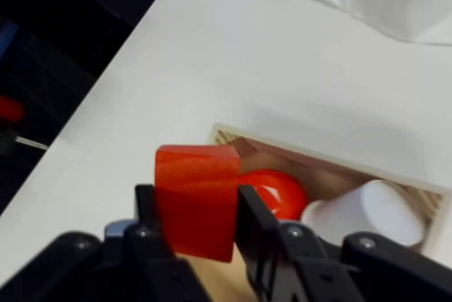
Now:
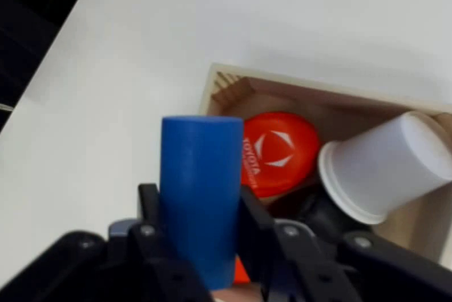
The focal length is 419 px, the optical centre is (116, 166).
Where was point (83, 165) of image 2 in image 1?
[103, 201]
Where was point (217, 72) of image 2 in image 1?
[218, 131]
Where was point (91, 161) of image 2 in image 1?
[111, 199]
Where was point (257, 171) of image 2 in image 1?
hidden
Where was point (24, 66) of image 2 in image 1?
[69, 106]
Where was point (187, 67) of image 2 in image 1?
[201, 124]
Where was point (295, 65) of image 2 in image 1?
[296, 130]
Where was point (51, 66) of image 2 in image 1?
[85, 113]
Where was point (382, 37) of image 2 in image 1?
[373, 112]
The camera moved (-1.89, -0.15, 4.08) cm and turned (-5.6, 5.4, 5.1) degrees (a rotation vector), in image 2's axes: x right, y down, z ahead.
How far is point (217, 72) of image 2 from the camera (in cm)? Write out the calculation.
Same point in image 1: (218, 131)
Lens distortion: small
With the camera's turn undone = (218, 131) rotated by (5.6, -5.4, -5.1) degrees = (173, 83)
Shift in x = 173 - 217 = -44 px
Pixels from centre = 173 - 116 = 57 px
Depth = (focal length · move right - pixels from centre · move ahead) / shift = (419 · (-1.89) - 57 · 4.08) / (-44) = (-791.91 - 232.56) / (-44) = -1024.47 / (-44) = 23.3 cm
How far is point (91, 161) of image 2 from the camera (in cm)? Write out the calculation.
Same point in image 1: (111, 199)
Lens distortion: small
With the camera's turn undone = (111, 199) rotated by (5.6, -5.4, -5.1) degrees = (73, 160)
Shift in x = 73 - 91 = -18 px
Pixels from centre = 73 - 116 = -43 px
Depth = (focal length · move right - pixels from centre · move ahead) / shift = (419 · (-1.89) - (-43) · 4.08) / (-18) = (-791.91 - (-175.44)) / (-18) = -616.47 / (-18) = 34.2 cm
